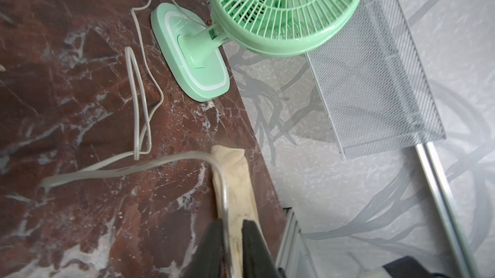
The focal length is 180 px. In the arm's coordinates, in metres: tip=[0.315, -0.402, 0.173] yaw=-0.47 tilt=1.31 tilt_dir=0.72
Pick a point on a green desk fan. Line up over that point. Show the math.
Green desk fan: at (281, 7)
Where the gripper would land: (89, 249)
Gap right in the image: about 0.036 m
Gap up in the image: about 0.246 m
Image right, in the arm's axes = (cos(yaw), sin(yaw)) = (cos(-0.47), sin(-0.47)) = (0.892, -0.453)
Image up, in the arm's axes = (-sin(yaw), cos(yaw)) = (0.453, 0.892)
Move = gap right * image right + gap up * image up = 0.036 * (0.892, -0.453) + 0.246 * (0.453, 0.892) = (0.144, 0.203) m
Target = tip + move = (0.315, -0.402) + (0.144, 0.203) = (0.459, -0.199) m
Length of the move = sqrt(0.144^2 + 0.203^2) = 0.249 m
Lined up before the move (within 0.02 m)? 0.249 >= 0.02, so no
